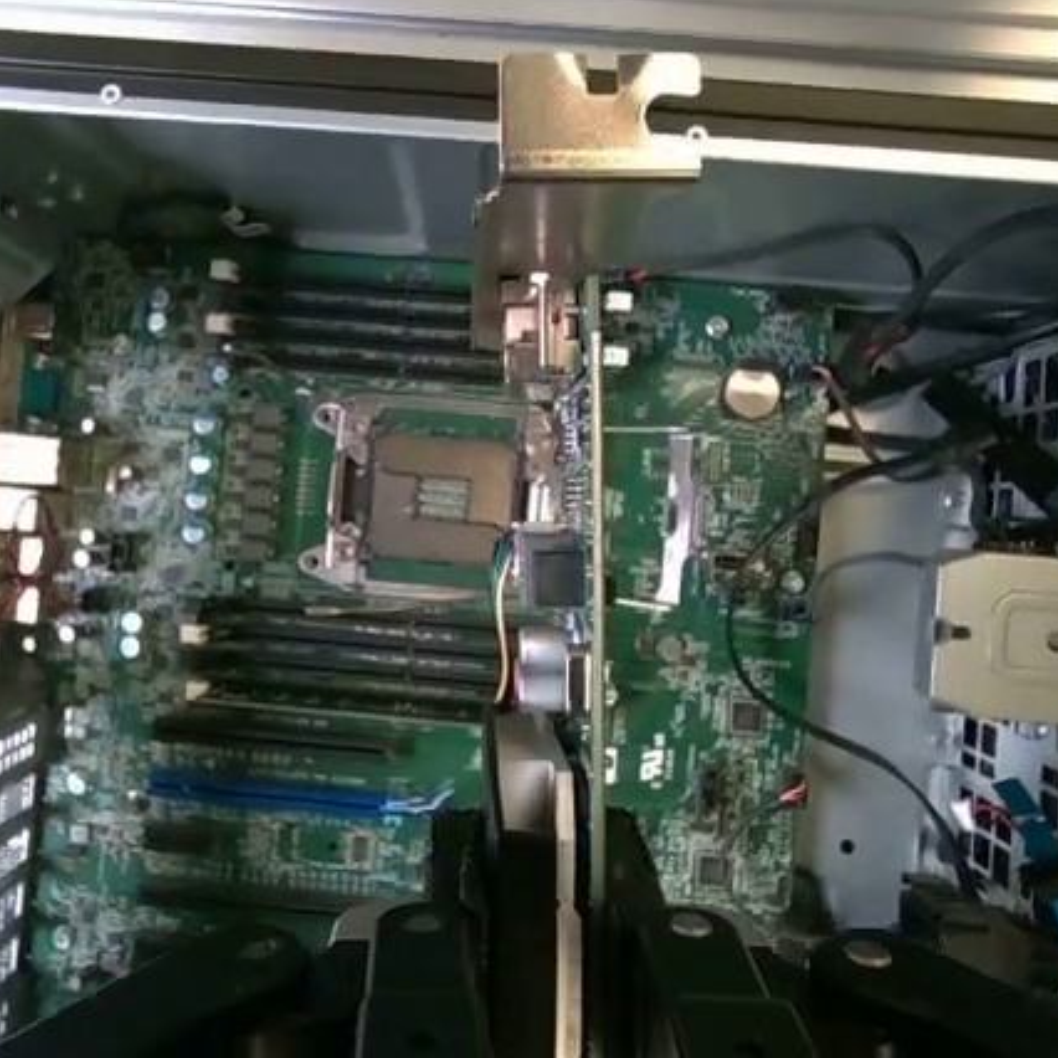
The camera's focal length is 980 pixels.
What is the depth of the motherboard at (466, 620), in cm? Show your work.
True size ≈ 28.5 cm
Opposite edges: (53, 627), (808, 616)
Size in pixels = √((808 - 53)² + (627 - 616)²) = 755 px
Distance = focal length · true size / size in pixels = 980 · 28.5 / 755 = 37.0 cm
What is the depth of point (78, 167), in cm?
30.4
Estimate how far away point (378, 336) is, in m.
0.38
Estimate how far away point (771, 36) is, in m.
0.40
